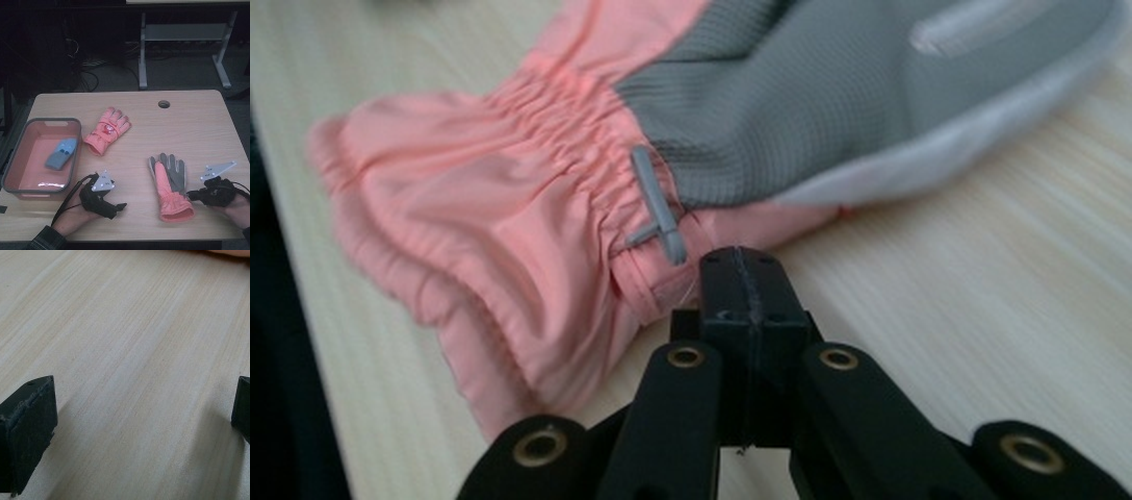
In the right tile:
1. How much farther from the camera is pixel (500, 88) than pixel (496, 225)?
46 mm
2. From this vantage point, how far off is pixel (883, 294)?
118 mm
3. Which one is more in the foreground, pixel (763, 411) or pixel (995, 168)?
pixel (763, 411)
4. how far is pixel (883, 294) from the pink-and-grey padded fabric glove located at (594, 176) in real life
84 mm
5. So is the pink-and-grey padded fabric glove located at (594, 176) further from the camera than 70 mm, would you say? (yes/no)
yes
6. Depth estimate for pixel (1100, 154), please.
121 mm
